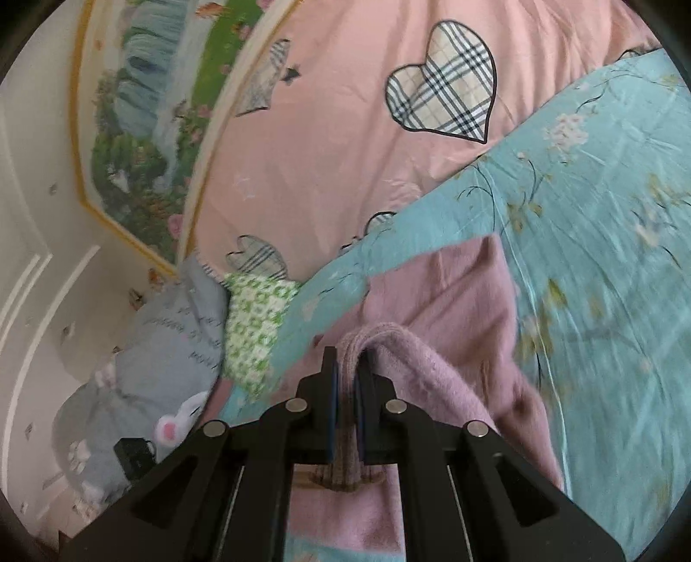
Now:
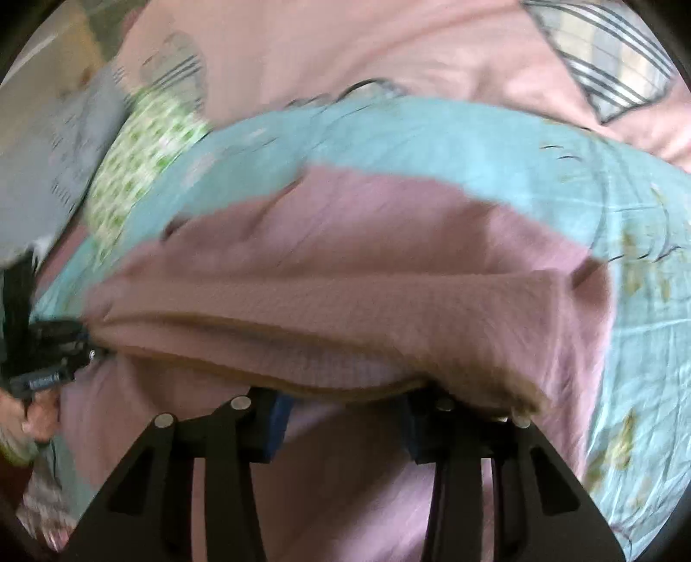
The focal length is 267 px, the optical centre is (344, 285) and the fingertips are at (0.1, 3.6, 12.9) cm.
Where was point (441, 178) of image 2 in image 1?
[421, 252]
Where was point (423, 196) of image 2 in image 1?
[417, 266]
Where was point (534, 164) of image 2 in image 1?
[456, 210]
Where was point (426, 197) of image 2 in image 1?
[418, 265]
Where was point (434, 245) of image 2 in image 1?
[428, 285]
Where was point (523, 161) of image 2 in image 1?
[451, 213]
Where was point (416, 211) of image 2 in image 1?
[417, 275]
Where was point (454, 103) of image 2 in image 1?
[415, 204]
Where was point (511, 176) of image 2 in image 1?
[448, 227]
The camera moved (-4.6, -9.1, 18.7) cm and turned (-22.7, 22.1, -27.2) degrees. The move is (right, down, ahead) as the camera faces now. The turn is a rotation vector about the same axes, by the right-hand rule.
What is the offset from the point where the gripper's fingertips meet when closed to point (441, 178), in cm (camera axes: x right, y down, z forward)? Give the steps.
In image 1: (421, 252)
Lens distortion: large, but it mostly cancels out here
Without the rotation = (421, 252) rotated by (22.7, -22.1, 27.2) degrees = (354, 159)
Disparity in x = 354 - 441 = -87 px
Pixels from centre = 354 - 344 = 10 px
Depth = (focal length * move right - pixels from centre * move ahead) / disparity = (267 * (-4.6) - 10 * 18.7) / (-87) = (-1228.2 - 187) / (-87) = -1415.2 / (-87) = 16.3 cm
Right of the camera ~ 6.6 cm
Down from the camera ~ -7.3 cm
Offset = (right, down, depth) - fingertips = (6.6, -7.3, 16.3) - (0.1, 3.6, 12.9) = (6.5, -10.9, 3.4) cm
Between the fingers? no
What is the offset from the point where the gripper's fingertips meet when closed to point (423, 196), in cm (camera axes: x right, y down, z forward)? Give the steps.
In image 1: (417, 266)
Lens distortion: small
Without the rotation = (417, 266) rotated by (22.7, -22.1, 27.2) degrees = (343, 171)
Disparity in x = 343 - 423 = -80 px
Pixels from centre = 343 - 344 = -1 px
Depth = (focal length * move right - pixels from centre * move ahead) / disparity = (267 * (-4.6) - (-1) * 18.7) / (-80) = (-1228.2 - (-18.7)) / (-80) = -1209.5 / (-80) = 15.1 cm
Right of the camera ~ 4.8 cm
Down from the camera ~ -5.4 cm
Offset = (right, down, depth) - fingertips = (4.8, -5.4, 15.1) - (0.1, 3.6, 12.9) = (4.7, -9.0, 2.2) cm
Between the fingers? no
